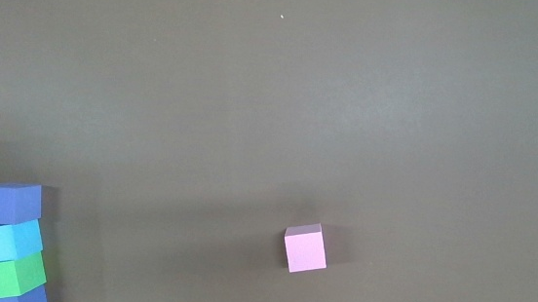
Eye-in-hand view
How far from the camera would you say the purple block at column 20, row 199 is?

0.622 meters

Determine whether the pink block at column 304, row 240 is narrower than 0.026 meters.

no

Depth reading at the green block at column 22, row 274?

0.628 meters

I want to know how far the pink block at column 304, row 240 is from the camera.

0.605 meters

